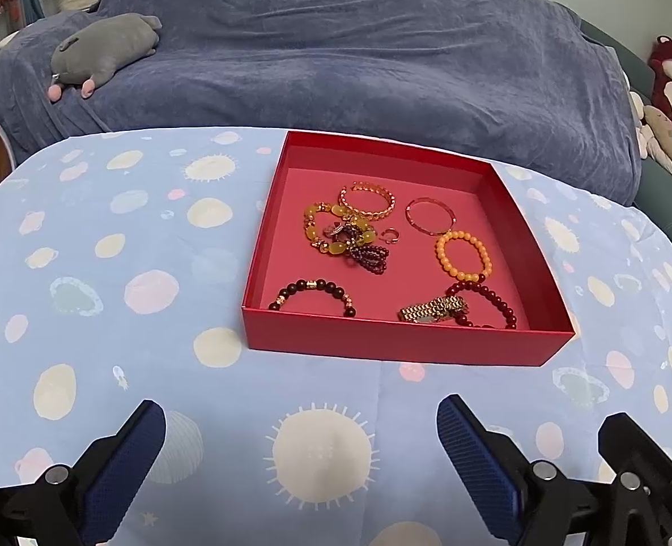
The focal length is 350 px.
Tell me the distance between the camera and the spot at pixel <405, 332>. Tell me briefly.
Somewhere near 21.0 cm.

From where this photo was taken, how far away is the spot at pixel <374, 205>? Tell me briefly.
Its depth is about 36.0 cm.

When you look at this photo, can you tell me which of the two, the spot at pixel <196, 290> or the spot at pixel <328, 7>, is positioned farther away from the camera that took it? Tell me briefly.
The spot at pixel <328, 7>, I'd say.

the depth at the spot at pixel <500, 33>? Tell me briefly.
The depth is 97.8 cm.

